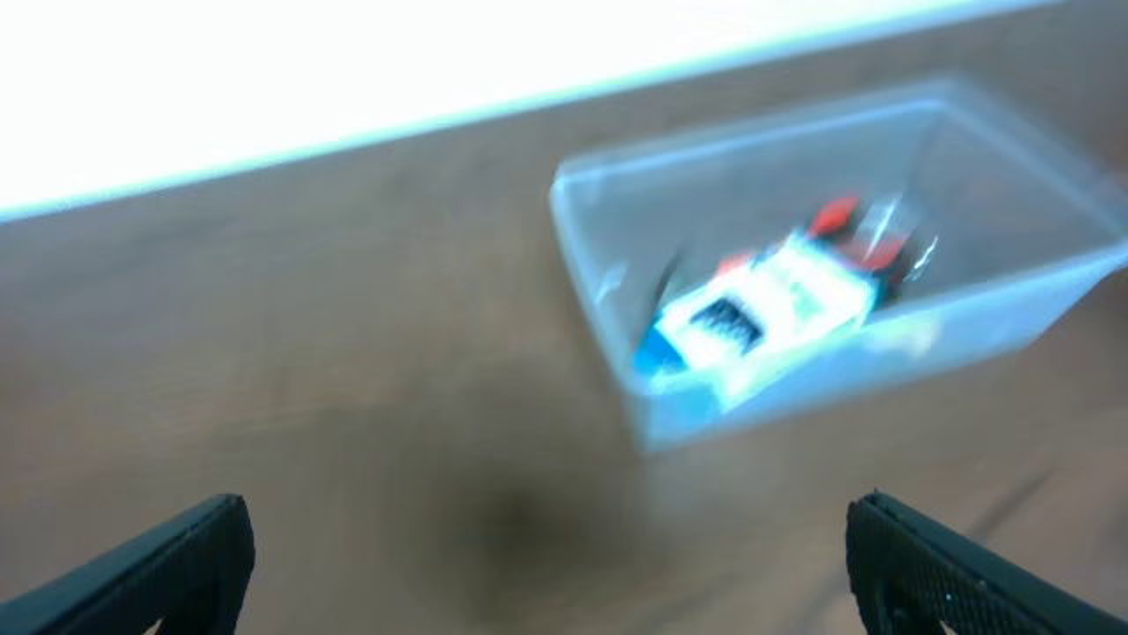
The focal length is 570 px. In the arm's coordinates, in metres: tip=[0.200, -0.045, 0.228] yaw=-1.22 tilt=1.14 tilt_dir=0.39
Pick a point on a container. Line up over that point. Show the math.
Container: at (698, 194)
Going straight down, the gripper lands: below the image
Gap right in the image ≈ 0.087 m
Gap up in the image ≈ 0.323 m
Image right, in the arm's axes = (cos(yaw), sin(yaw)) = (cos(-1.22), sin(-1.22)) = (0.344, -0.939)
Image up, in the arm's axes = (-sin(yaw), cos(yaw)) = (0.939, 0.344)
Move = gap right × image right + gap up × image up = 0.087 × (0.344, -0.939) + 0.323 × (0.939, 0.344) = (0.333, 0.029) m
Goal = tip + move = (0.200, -0.045) + (0.333, 0.029) = (0.533, -0.016) m
Distance to move = √(0.333² + 0.029²) = 0.334 m
Lined up before moving (within 0.02 m)? 0.334 ≥ 0.02, so no
